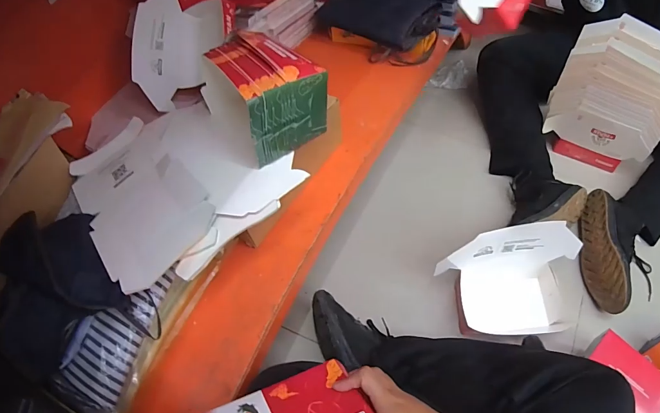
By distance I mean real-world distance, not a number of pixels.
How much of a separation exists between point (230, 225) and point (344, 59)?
54.4 centimetres

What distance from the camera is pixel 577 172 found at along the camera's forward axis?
2.660ft

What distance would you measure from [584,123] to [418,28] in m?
0.447

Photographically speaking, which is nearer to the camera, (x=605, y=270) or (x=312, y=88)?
(x=312, y=88)

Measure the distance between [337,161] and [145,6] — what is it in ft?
1.724

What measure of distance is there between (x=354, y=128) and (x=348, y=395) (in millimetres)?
495

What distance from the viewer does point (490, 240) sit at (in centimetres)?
63.8

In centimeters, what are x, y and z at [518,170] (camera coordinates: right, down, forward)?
(41.2, -8.5, 80.9)

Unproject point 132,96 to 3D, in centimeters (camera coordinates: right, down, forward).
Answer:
(-40.4, -21.6, 70.0)

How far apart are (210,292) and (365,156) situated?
0.343m

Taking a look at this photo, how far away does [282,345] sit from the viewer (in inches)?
27.85

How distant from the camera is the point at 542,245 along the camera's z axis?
63.8 cm

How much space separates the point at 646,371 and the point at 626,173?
0.570m

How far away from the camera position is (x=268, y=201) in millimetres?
523

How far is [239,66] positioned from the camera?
51.5 cm

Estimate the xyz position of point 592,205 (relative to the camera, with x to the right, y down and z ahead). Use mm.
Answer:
(561, -12, 725)

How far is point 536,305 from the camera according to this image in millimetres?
667

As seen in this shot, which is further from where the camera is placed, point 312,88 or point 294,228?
point 294,228

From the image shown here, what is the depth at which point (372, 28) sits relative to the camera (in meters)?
0.858

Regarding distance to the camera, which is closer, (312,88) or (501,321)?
(312,88)

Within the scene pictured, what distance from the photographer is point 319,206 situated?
0.642m
